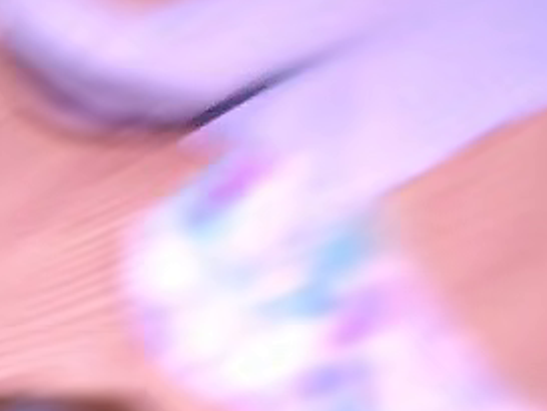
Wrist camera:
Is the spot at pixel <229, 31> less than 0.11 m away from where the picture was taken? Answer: Nope
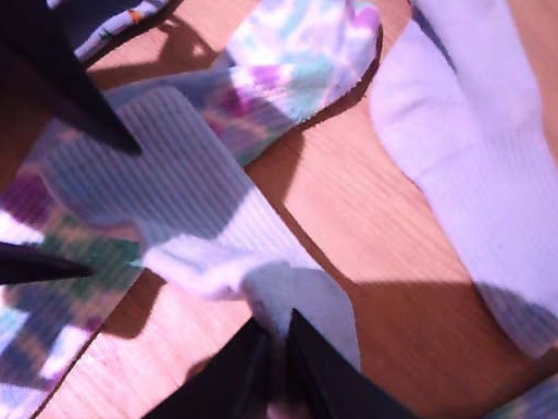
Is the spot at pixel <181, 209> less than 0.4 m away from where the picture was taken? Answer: Yep
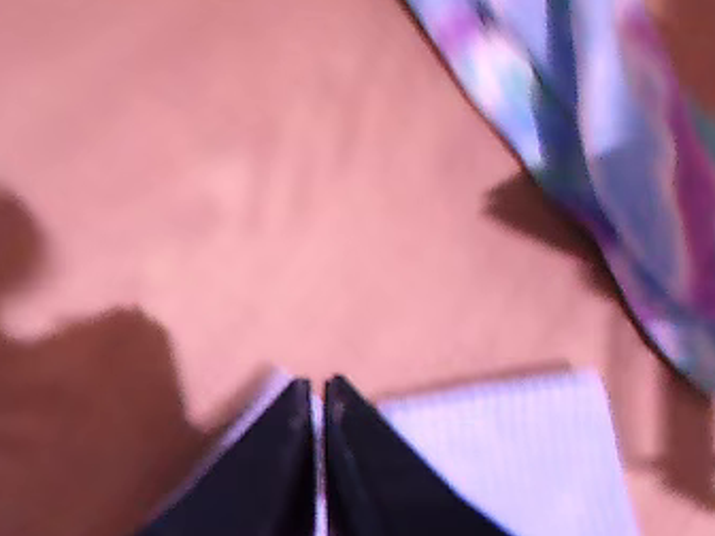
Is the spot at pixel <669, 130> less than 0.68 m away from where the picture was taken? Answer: Yep
